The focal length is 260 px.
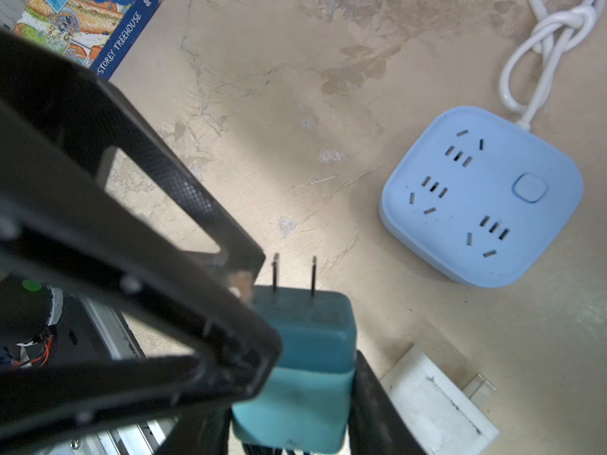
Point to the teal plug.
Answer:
[306, 346]

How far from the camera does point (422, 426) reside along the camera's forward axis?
16.0cm

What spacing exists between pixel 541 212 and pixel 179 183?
0.669 ft

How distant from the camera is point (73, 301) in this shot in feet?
0.828

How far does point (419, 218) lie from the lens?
6.99 inches

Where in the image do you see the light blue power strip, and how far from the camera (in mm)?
(480, 197), 173 mm

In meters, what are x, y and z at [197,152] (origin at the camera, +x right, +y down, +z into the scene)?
(-0.109, -0.071, 0.254)

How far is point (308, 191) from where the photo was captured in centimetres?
22.7

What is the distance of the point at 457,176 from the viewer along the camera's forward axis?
6.96 inches

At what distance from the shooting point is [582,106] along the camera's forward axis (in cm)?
19.8

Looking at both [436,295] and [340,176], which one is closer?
[436,295]

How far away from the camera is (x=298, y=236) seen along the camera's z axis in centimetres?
22.2

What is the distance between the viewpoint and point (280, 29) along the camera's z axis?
256 mm

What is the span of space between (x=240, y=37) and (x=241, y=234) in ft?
0.859

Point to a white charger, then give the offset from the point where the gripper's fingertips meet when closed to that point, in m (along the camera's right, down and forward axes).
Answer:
[436, 406], offset (0.087, 0.051, 0.066)

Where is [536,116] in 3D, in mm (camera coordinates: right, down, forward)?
(174, -78, 202)

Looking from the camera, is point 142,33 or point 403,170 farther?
point 142,33

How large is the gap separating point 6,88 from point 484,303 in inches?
10.04

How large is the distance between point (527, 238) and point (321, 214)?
0.135m
